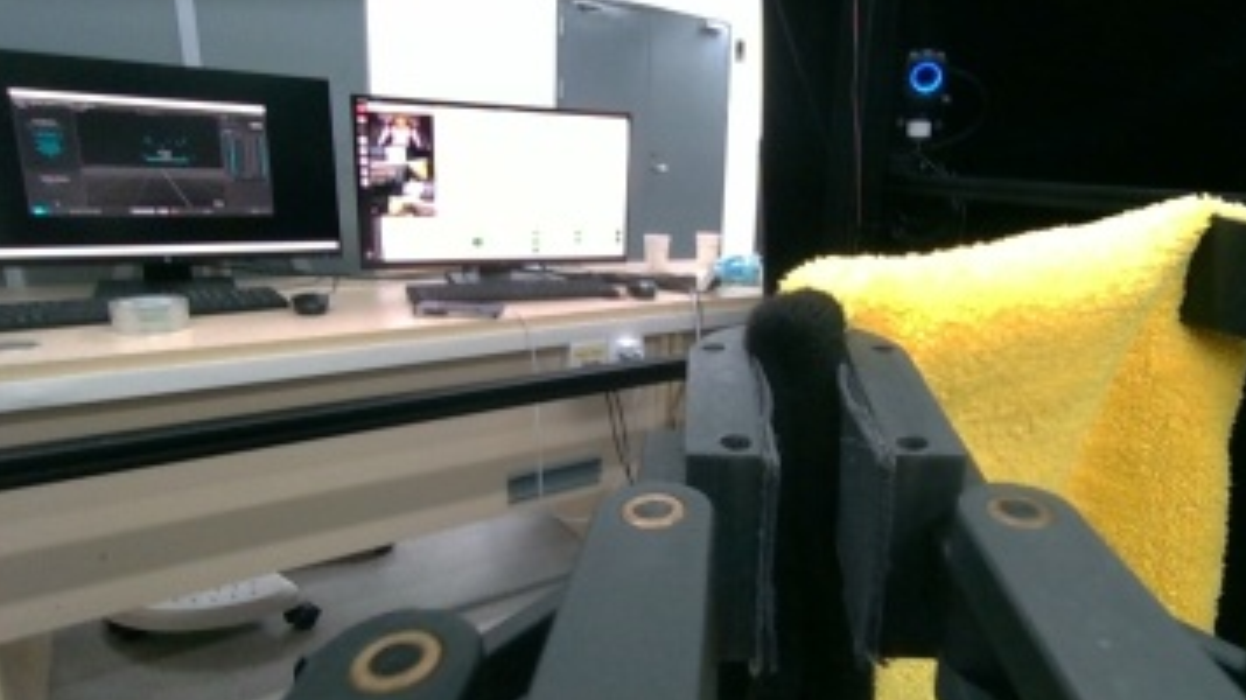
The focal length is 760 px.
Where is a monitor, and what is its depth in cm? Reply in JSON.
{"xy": [488, 183], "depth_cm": 168.6}
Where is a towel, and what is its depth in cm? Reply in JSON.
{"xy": [1086, 390], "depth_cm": 16.5}
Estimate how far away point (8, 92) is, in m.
1.25
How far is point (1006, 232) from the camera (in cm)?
134.8
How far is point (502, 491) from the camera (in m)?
1.52
